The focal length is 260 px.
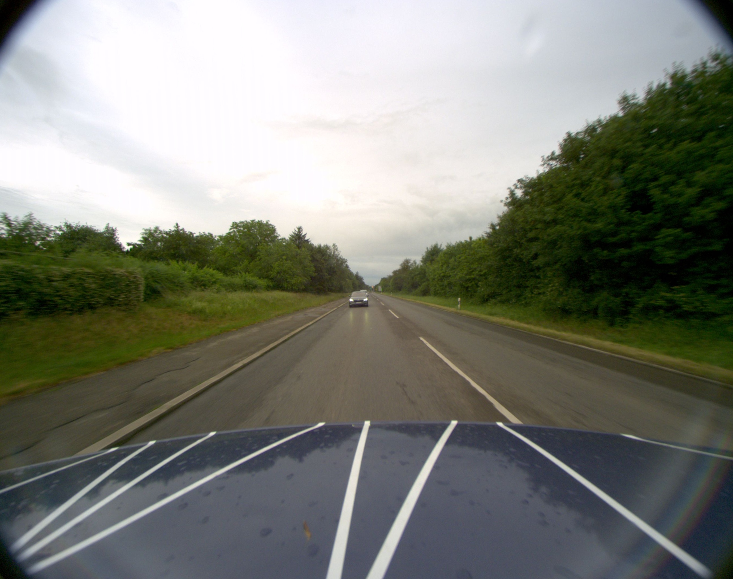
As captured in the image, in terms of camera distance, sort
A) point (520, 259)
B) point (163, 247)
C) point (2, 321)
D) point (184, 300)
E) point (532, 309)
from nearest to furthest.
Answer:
point (2, 321)
point (184, 300)
point (532, 309)
point (520, 259)
point (163, 247)

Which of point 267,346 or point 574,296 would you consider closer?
point 267,346

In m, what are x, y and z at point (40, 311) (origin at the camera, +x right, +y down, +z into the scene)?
(-8.91, 0.53, 6.99)

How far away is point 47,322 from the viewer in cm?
700

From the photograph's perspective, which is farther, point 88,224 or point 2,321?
point 88,224

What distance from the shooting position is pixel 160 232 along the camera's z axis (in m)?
26.3

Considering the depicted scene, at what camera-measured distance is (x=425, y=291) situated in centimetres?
4801

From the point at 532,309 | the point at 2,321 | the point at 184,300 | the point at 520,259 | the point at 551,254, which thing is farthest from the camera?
the point at 520,259

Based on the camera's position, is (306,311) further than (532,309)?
Yes

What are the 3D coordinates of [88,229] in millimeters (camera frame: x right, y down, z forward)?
(-55380, -12531, 51082)

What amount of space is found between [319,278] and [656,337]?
128ft

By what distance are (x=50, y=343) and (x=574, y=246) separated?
52.6ft

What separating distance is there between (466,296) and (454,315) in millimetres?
10212

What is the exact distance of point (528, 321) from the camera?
1272 cm

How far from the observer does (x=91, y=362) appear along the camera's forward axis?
229 inches

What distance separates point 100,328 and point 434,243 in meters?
59.8

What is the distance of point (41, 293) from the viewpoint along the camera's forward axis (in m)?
6.74

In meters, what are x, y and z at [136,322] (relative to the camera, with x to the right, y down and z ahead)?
(-8.23, 1.07, 9.16)

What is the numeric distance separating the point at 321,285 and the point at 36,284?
1449 inches

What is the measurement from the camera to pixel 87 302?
26.5 feet

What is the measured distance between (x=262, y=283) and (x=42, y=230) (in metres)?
16.0

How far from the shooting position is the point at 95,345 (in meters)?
6.98

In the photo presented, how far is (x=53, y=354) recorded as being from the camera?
6.01 metres
